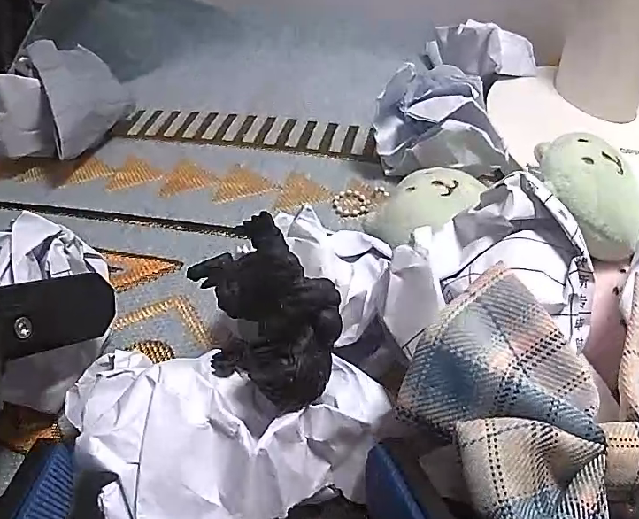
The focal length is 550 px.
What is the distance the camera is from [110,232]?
0.718ft

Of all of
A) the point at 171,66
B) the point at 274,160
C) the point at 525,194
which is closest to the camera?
the point at 525,194

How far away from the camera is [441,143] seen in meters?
0.217

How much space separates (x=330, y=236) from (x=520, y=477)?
3.51 inches

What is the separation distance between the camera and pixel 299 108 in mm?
286

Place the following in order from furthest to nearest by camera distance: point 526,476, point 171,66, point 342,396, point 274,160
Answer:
point 171,66 > point 274,160 > point 342,396 > point 526,476

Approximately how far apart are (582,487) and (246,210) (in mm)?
174

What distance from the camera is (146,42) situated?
0.303m

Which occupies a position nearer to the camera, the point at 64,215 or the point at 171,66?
the point at 64,215

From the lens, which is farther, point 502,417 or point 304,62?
point 304,62

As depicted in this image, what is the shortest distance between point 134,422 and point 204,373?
0.022 metres

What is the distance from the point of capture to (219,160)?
25.3cm

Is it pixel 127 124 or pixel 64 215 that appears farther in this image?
pixel 127 124

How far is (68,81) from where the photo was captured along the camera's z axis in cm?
23.3

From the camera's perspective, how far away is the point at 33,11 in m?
0.289

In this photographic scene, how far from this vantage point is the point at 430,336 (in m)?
0.115

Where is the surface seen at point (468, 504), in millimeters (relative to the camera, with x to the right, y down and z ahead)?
(32, 48, 99)

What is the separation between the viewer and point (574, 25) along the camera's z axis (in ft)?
0.813

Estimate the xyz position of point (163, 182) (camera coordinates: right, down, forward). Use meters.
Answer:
(-0.071, -0.036, 0.242)

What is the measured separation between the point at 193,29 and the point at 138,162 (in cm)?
11.5

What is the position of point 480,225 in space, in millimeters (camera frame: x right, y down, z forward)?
(47, -10, 153)

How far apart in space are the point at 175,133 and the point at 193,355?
5.49 inches

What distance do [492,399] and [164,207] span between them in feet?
0.559
